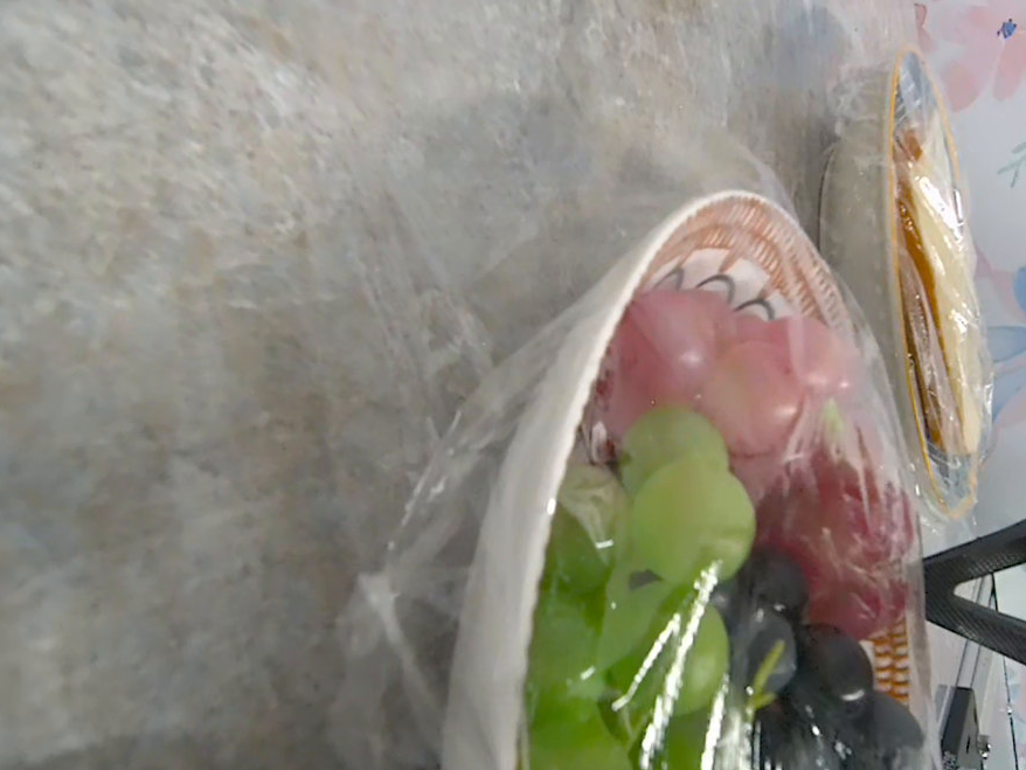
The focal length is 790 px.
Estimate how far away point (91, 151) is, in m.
0.093
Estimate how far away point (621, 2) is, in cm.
20.4
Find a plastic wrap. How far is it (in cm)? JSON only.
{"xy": [896, 208], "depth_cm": 30.1}
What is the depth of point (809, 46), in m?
0.347
